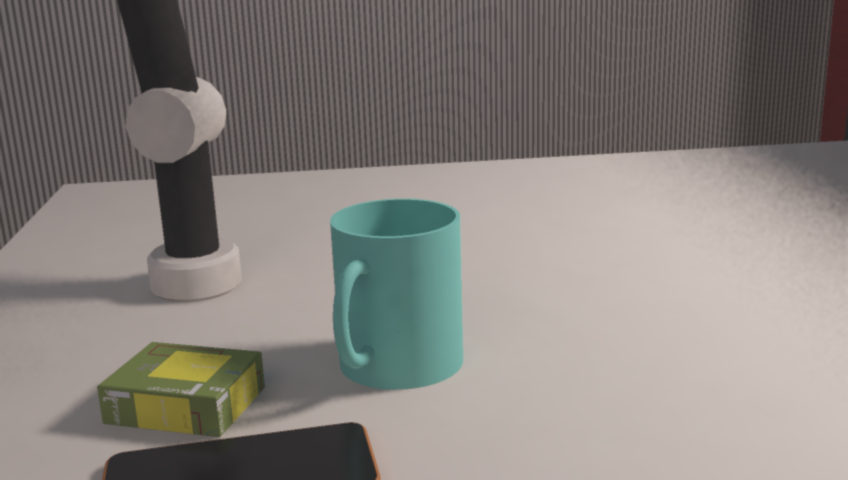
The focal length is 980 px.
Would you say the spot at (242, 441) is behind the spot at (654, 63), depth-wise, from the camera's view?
no
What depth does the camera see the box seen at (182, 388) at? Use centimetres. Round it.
62
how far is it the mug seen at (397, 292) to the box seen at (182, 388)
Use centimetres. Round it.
15
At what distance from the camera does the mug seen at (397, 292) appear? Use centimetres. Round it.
65
